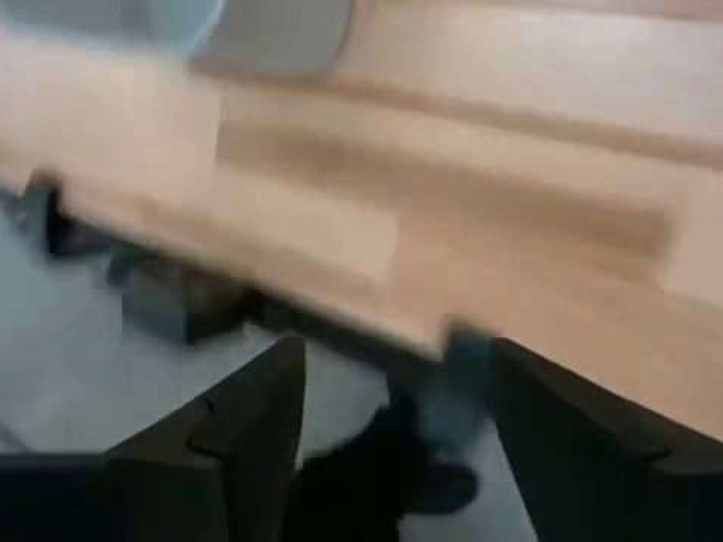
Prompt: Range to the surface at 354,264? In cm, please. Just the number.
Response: 23

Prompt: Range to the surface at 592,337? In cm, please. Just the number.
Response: 19

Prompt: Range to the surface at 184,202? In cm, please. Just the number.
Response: 27

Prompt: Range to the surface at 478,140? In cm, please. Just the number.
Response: 20

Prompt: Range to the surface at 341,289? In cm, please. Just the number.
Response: 24

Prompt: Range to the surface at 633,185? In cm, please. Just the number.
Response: 17

